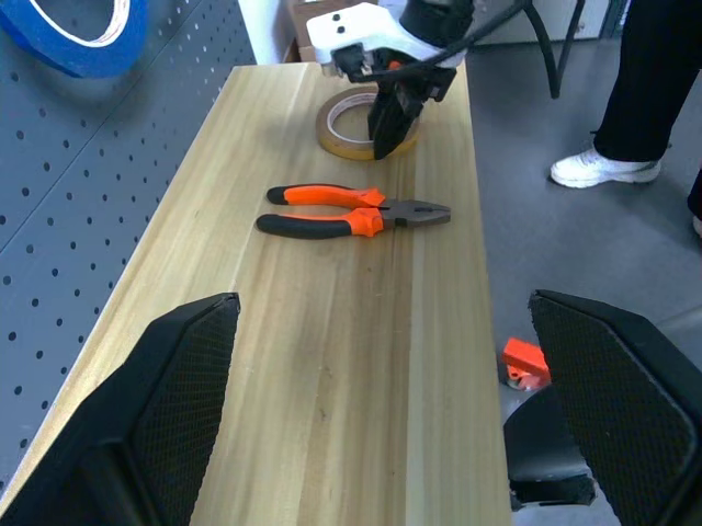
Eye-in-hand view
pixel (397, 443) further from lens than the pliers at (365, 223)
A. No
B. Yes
A
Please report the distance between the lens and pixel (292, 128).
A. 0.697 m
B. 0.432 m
B
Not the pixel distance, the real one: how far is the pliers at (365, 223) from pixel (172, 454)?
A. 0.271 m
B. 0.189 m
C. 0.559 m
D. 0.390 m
A
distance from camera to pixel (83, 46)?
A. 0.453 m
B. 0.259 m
B
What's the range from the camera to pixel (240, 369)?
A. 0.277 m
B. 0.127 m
A
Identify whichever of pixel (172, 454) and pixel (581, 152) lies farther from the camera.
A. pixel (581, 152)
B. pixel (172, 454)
A
